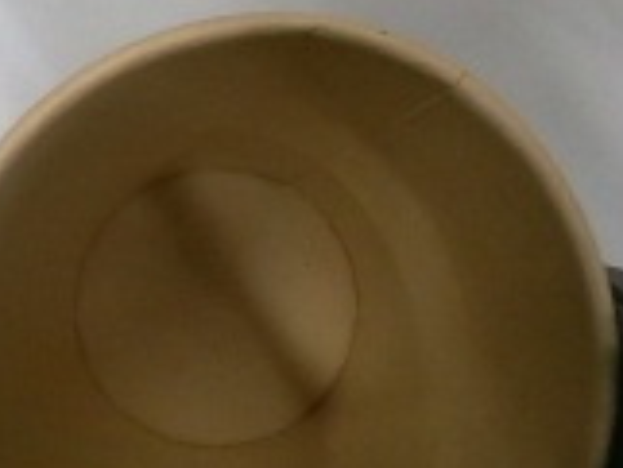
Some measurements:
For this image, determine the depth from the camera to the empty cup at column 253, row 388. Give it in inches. Around 6.3 inches.
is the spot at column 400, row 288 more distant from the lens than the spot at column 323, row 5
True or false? False.
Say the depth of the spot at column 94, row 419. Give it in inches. Around 5.4 inches.
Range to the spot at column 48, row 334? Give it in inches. Around 5.0 inches.
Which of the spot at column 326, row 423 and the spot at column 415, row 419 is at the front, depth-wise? The spot at column 415, row 419.
